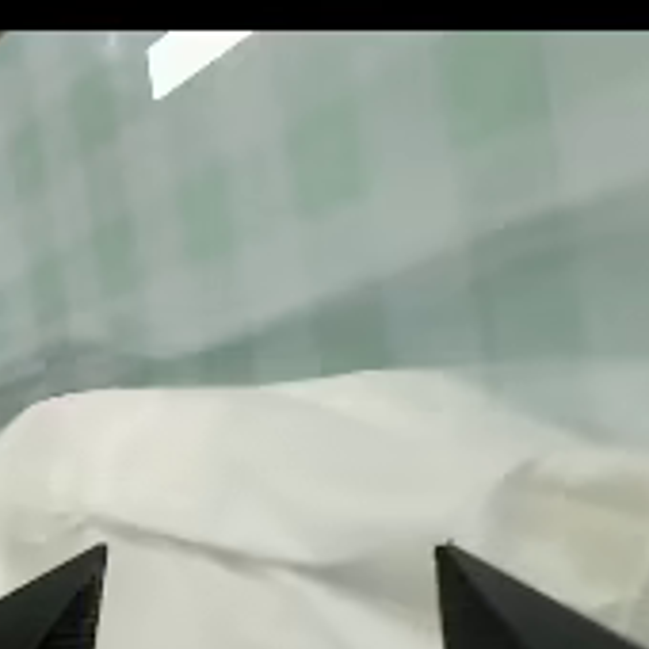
Q: Please tell me the depth of the surface at (418, 502) as seen from the camera. Give it in mm. Tell me briefly.
A: That's 322 mm.
Q: For the surface at (20, 372) and the surface at (383, 379), whose distance to the camera is larger? Tell me briefly.
A: That's the surface at (20, 372).
Q: How far into the scene is the surface at (288, 230), counting from the camera? Give it in mm. Tell me briefly.
A: Roughly 367 mm.
Q: I want to know how far the surface at (444, 219) is from the camera. Give it in mm. Tell me briefly.
A: Approximately 312 mm.
Q: Report the depth value at the surface at (505, 452). Give it in mm. Tell me briefly.
A: Close to 296 mm.
Q: For this image, determine the depth of the surface at (9, 276). Give it in mm. Tell me briefly.
A: 544 mm.
